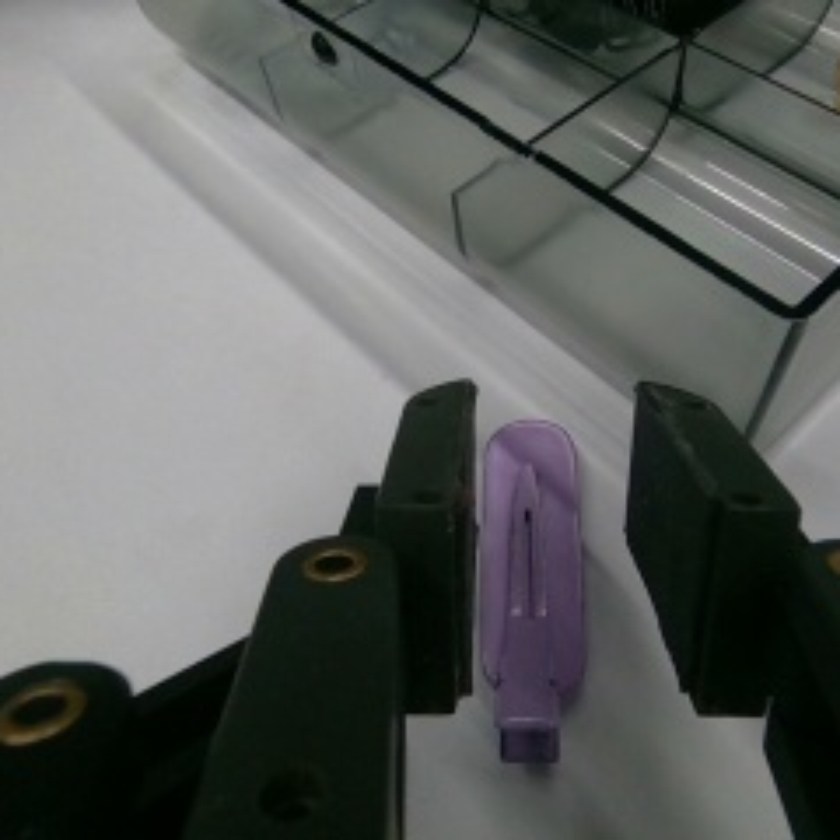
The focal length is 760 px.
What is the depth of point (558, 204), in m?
0.105
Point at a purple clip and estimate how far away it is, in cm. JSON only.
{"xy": [533, 617], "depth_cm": 10.8}
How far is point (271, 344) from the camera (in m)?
0.146
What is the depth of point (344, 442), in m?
0.134
